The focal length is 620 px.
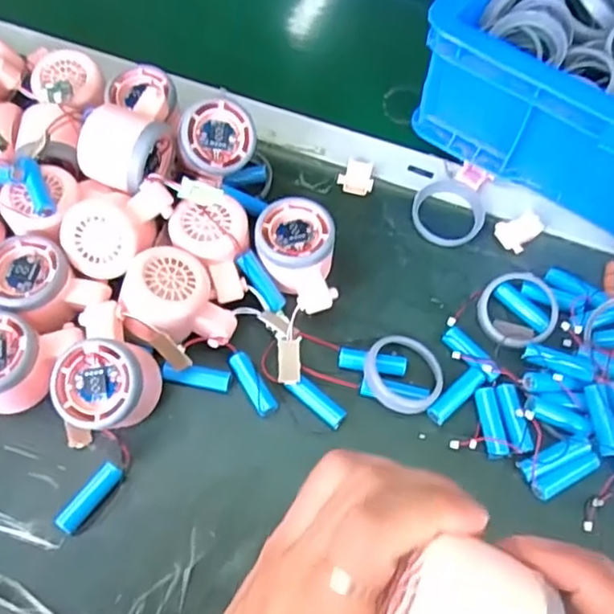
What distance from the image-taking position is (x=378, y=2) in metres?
0.776

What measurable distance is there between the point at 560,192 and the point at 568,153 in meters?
0.032

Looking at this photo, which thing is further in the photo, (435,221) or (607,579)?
(435,221)

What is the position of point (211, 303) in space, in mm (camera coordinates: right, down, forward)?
(-69, -3, 453)

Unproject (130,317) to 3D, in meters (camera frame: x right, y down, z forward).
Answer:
(-0.122, 0.007, 0.432)

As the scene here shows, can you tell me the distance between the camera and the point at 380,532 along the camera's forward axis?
20.7cm

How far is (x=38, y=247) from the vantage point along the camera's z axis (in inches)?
17.69

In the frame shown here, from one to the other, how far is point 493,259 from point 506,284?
29 mm

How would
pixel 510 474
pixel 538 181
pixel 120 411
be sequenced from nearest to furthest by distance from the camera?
pixel 120 411 → pixel 510 474 → pixel 538 181

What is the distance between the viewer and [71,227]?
44.4 centimetres

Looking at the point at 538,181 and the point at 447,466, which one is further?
the point at 538,181

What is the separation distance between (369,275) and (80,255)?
0.725 ft

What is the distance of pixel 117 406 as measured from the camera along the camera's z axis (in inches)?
15.57

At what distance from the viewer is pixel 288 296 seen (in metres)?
0.475

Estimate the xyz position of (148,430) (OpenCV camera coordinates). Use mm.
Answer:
(-111, 86, 437)

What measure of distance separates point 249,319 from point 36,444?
17.2 cm

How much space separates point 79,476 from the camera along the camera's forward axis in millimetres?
427

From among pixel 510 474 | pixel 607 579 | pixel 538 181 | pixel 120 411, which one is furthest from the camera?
pixel 538 181

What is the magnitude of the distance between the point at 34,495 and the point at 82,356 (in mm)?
102

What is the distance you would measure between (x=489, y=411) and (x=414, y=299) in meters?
0.104

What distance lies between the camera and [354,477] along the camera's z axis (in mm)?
230

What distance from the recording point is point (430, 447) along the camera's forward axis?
445 mm
